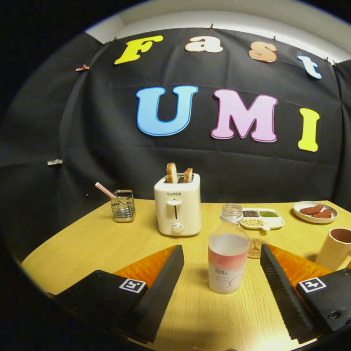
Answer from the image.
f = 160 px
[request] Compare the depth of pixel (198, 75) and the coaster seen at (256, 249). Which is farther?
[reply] pixel (198, 75)
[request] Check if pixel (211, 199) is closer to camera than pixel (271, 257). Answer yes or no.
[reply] no
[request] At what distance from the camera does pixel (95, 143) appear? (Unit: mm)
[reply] 761 mm
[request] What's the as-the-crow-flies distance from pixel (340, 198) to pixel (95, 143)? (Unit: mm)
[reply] 1602 mm
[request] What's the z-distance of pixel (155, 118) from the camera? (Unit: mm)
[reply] 723 mm
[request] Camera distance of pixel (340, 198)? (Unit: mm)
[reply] 646 mm
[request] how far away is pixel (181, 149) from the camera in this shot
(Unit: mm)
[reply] 732 mm
